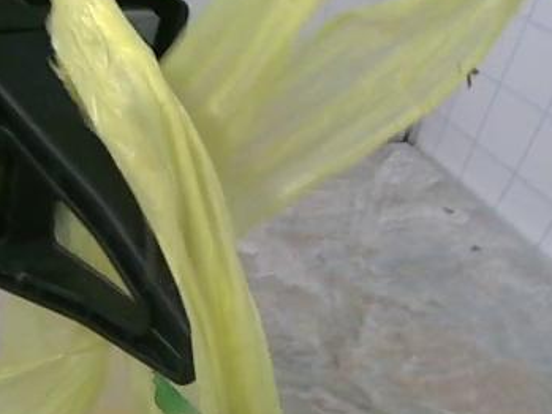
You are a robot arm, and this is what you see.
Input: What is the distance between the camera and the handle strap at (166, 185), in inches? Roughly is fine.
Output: Depth: 4 inches.
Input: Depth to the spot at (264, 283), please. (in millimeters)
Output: I'd say 561 millimeters.
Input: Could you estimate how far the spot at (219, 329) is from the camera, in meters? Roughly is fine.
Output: Its depth is about 0.10 meters.
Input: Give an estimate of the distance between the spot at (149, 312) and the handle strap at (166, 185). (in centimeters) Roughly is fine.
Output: 3 centimeters
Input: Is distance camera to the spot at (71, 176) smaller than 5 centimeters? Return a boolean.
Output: False
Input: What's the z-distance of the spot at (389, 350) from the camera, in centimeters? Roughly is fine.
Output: Estimated at 52 centimeters.
